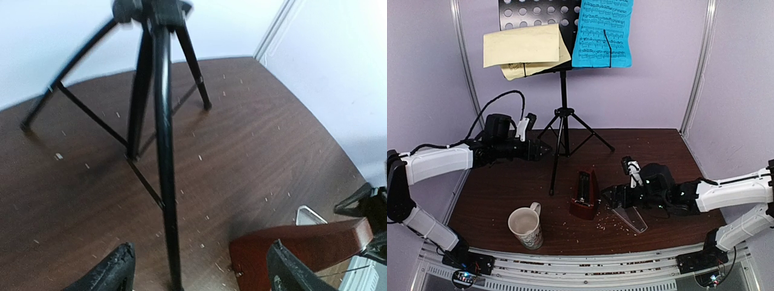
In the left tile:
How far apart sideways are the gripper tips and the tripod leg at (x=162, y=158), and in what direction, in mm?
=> 31 millimetres left.
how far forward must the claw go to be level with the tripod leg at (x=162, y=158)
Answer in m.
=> About 0.078 metres.
